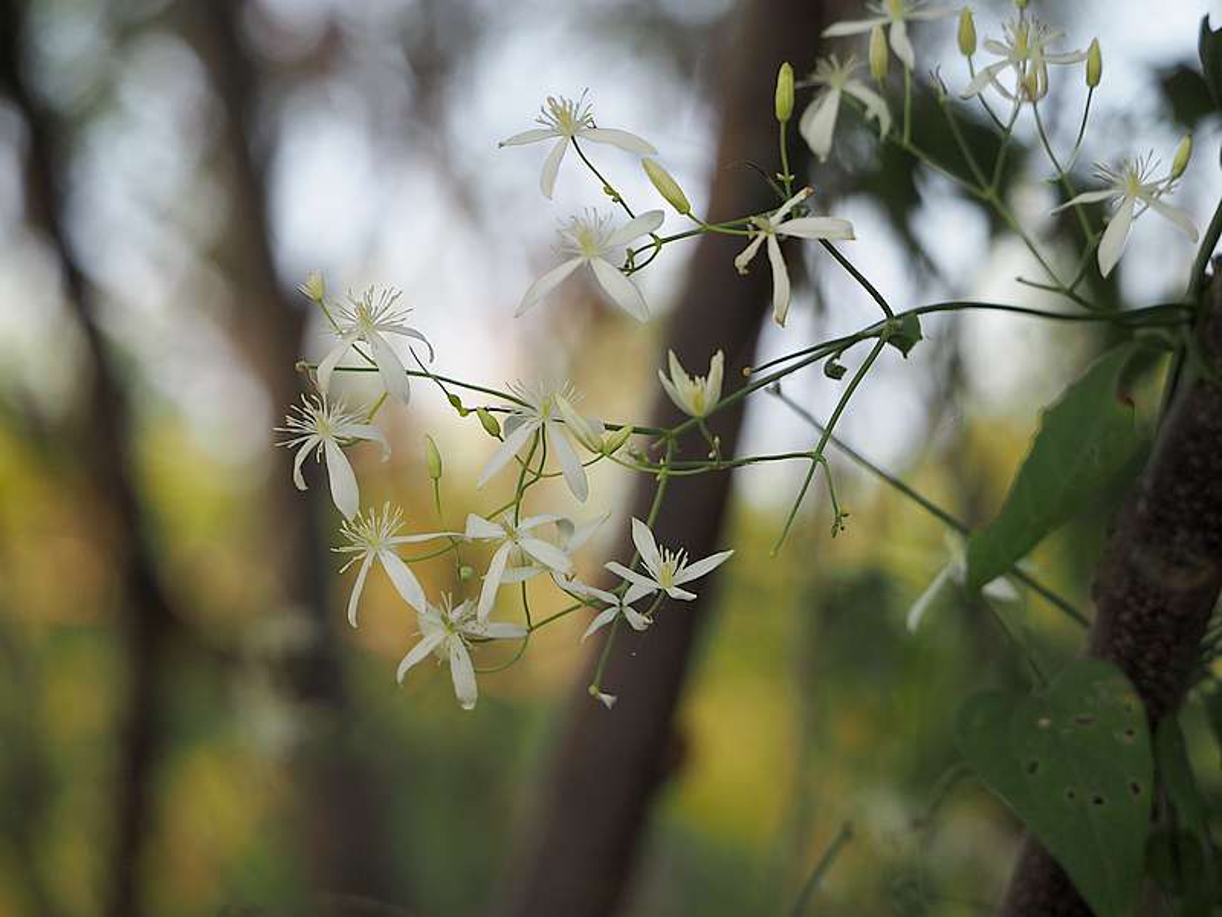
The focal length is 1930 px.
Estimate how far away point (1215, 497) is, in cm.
33.6
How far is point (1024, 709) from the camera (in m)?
0.35
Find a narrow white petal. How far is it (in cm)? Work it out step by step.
Pixel: (779, 281)
Opposite edges: (775, 236), (782, 326)
Size in the image = sqrt((782 - 775)^2 + (326 - 236)^2) = 90 px
Physical size ≈ 1.4 cm
Distance = focal length * physical size / size in the image = 1930 * 1.4 / 90 = 30.0 cm
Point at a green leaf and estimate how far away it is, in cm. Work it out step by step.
Pixel: (1059, 468)
Opposite edges: (973, 587), (1132, 349)
Size in the image = sqrt((1132 - 973)^2 + (587 - 349)^2) = 286 px
Physical size ≈ 5.0 cm
Distance = focal length * physical size / size in the image = 1930 * 5.0 / 286 = 33.7 cm
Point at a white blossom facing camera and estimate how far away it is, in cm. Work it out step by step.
Pixel: (568, 130)
Opposite edges: (498, 144), (651, 144)
Size in the image = 651 - 498 = 153 px
Physical size ≈ 2.7 cm
Distance = focal length * physical size / size in the image = 1930 * 2.7 / 153 = 34.1 cm
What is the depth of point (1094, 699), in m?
0.34
